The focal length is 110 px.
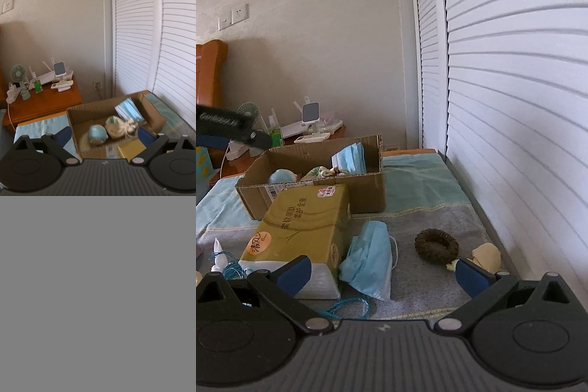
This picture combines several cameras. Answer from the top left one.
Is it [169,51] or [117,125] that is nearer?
[117,125]

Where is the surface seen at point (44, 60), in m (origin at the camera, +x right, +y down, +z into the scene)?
(-0.393, -0.280, 0.725)

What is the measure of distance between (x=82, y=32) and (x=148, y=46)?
497 mm

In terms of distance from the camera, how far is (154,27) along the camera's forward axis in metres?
0.333

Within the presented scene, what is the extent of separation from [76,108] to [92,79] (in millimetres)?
681

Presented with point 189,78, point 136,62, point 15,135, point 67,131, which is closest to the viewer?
point 67,131

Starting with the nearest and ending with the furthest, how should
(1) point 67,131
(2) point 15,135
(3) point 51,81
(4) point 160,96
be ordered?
(1) point 67,131
(2) point 15,135
(4) point 160,96
(3) point 51,81

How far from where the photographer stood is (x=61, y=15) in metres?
0.594

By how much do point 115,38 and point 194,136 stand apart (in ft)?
2.534

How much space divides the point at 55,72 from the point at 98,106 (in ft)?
1.357

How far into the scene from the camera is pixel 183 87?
0.299 m

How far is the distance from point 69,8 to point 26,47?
15.94 inches

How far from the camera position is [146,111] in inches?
12.31

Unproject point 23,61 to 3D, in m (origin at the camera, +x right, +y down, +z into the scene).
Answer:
(-0.554, -0.268, 0.663)

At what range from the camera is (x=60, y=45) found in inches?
28.05

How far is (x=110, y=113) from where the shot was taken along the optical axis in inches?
13.15

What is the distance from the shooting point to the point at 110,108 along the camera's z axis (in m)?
0.325

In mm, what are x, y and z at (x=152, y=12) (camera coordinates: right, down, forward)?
(227, -374, 332)

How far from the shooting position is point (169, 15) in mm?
245

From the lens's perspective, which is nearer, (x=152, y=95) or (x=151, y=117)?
(x=151, y=117)

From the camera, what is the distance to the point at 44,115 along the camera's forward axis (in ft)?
1.584

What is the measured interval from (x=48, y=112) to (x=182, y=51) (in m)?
0.593

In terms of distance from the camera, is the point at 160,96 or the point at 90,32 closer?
the point at 160,96
